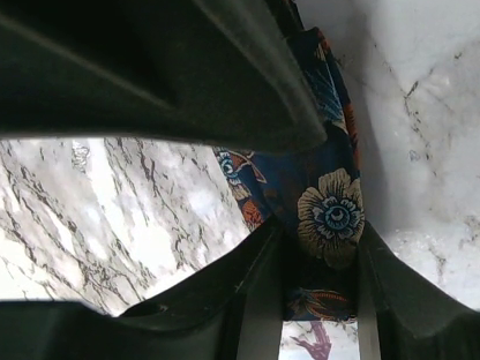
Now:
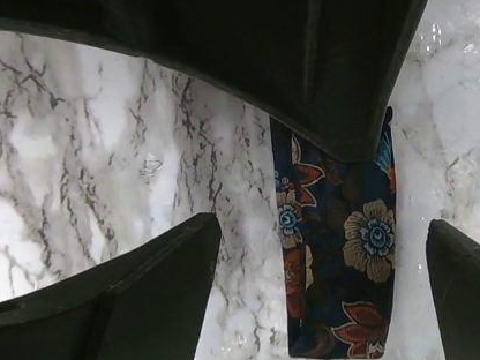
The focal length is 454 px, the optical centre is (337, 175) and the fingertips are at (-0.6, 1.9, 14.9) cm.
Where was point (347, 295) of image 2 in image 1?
[308, 282]
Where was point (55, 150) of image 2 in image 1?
out of view
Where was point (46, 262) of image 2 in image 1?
[32, 258]
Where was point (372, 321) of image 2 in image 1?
[338, 305]
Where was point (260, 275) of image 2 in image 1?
[224, 248]
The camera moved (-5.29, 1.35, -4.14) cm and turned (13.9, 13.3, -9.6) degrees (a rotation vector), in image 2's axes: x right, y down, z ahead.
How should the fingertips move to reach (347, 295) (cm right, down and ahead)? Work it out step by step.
Same point in image 1: (308, 282)
Lens distortion: small
With the camera's turn undone = (308, 282) rotated by (-13.9, -13.3, 9.6) degrees = (160, 400)
Disparity in x = 160 − 347 = -187 px
Pixels from centre = 160 − 337 = -177 px
Depth = (focal length × move right − pixels from centre × move ahead) / disparity = (454 × (-5.29) − (-177) × (-4.14)) / (-187) = (-2401.66 − 732.78) / (-187) = -3134.44 / (-187) = 16.8 cm
Right of the camera = (x − centre x) × depth / focal length = (347 − 337) × 16.8 / 454 = 0.4 cm
Down from the camera = (y − centre y) × depth / focal length = (295 − 175) × 16.8 / 454 = 4.4 cm
From the fingertips = (right, down, depth) − fingertips = (0.4, 4.4, 16.8) − (-0.6, 1.9, 14.9) = (1.0, 2.5, 1.9) cm
Would closing now pinch that exact spot? no
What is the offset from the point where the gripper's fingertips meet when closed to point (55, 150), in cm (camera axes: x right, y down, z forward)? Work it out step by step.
Same point in image 1: out of view, so can't triangulate
Estimated depth ≈ 17.2 cm
Right of the camera = (x − centre x) × depth / focal length = (55 − 337) × 17.2 / 454 = -10.7 cm
Down from the camera = (y − centre y) × depth / focal length = (150 − 175) × 17.2 / 454 = -0.9 cm
From the fingertips = (right, down, depth) − fingertips = (-10.7, -0.9, 17.2) − (-0.6, 1.9, 14.9) = (-10.1, -2.8, 2.3) cm
Would closing now pinch that exact spot? no
